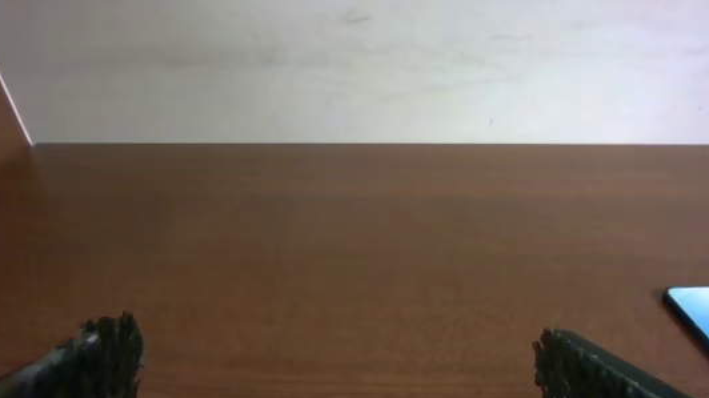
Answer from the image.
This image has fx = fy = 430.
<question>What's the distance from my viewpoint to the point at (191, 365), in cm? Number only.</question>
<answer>30.3</answer>
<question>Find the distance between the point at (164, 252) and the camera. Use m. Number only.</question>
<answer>0.418</answer>
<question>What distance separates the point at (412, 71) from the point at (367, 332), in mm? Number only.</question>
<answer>375</answer>
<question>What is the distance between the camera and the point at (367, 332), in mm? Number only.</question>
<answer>326</answer>
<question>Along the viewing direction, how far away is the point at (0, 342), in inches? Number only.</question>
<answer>12.8</answer>
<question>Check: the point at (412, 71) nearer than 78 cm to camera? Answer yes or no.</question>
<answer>yes</answer>
